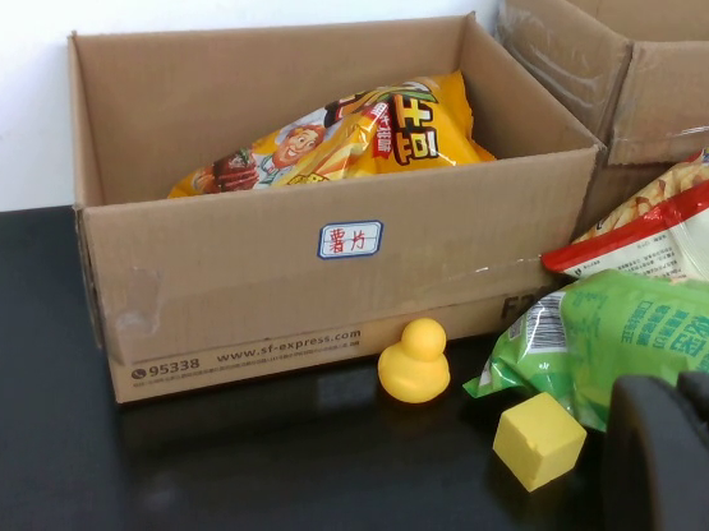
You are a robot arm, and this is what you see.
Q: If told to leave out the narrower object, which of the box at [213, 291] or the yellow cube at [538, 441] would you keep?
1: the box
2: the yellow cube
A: 1
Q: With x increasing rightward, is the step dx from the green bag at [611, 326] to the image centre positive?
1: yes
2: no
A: 2
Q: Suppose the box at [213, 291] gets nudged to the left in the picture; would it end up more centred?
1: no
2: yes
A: 1
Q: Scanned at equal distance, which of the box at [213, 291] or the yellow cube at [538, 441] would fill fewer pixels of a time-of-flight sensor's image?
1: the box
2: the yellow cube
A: 2
